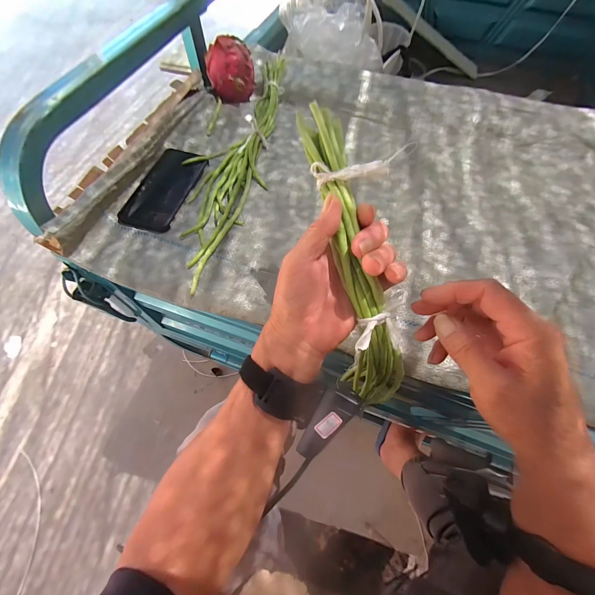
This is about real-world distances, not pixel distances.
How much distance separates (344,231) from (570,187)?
51.0 centimetres

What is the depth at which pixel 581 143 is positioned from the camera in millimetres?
539

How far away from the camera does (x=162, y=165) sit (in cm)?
57.5

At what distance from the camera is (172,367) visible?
3.949ft

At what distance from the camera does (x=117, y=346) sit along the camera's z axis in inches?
50.24

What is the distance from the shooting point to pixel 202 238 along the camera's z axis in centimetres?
44.0

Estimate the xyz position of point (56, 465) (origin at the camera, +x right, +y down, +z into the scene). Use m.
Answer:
(-0.866, 0.604, 1.053)

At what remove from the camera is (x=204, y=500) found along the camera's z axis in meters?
0.24

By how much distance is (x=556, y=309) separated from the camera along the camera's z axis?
38.1cm

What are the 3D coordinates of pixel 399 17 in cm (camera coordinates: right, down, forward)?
(37.7, -103.2, 107.9)

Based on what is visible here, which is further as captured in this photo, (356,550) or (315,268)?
(356,550)

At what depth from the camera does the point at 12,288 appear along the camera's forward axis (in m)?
1.37

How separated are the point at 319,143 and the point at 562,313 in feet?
1.25

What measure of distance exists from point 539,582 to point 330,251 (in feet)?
0.98

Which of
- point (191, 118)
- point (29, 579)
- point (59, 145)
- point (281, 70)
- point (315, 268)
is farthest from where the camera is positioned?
point (59, 145)

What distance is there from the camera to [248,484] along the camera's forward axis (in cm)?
25.1

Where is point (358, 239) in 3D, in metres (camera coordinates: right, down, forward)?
(0.050, -0.047, 0.239)

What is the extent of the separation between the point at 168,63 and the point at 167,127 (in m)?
0.29

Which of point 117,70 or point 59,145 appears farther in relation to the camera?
point 59,145

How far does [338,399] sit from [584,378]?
0.32 meters

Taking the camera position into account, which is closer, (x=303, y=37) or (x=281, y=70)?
(x=281, y=70)

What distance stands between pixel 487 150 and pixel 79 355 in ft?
5.11

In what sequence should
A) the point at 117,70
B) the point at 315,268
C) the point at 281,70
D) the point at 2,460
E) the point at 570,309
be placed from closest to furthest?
the point at 315,268 → the point at 570,309 → the point at 117,70 → the point at 281,70 → the point at 2,460
